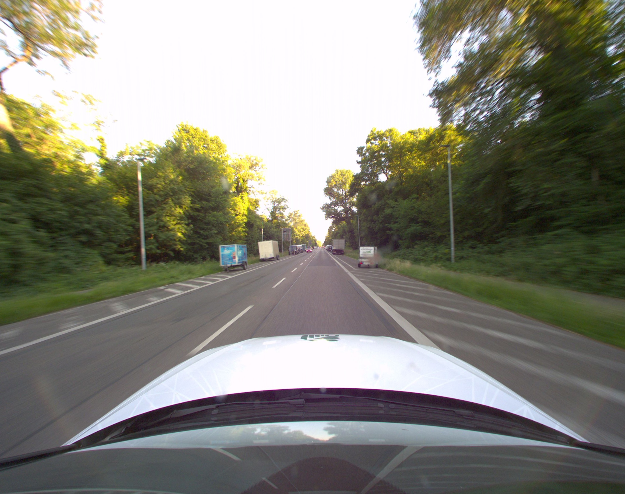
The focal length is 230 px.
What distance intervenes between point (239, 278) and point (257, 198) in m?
34.0

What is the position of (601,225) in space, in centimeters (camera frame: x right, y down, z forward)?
(1240, -86, 1021)

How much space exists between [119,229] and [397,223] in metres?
26.4

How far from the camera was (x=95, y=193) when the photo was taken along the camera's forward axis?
17.3 metres

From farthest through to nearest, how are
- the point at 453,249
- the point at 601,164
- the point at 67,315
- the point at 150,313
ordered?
the point at 453,249, the point at 601,164, the point at 67,315, the point at 150,313

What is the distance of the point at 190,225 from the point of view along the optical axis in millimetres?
26326

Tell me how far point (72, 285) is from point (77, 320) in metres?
8.19

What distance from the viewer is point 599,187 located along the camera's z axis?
36.5ft

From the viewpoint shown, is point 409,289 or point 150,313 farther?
point 409,289

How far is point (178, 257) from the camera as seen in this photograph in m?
25.5

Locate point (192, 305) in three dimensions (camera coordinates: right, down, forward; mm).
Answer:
(-3679, 1747, 6936)

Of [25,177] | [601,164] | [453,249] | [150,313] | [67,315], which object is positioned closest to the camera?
[150,313]

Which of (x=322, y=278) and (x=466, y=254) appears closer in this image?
(x=322, y=278)

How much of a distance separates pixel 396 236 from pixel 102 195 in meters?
31.6

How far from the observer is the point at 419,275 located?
11.3 metres

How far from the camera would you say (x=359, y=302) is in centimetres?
655

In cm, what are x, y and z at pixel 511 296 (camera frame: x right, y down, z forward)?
(539, 137, 646)

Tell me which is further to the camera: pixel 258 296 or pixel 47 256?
pixel 47 256

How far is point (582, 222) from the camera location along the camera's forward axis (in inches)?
426

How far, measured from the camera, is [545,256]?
989cm

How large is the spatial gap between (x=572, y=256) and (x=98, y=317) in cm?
1533

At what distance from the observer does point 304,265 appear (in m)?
20.5

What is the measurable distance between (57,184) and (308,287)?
17.8 metres
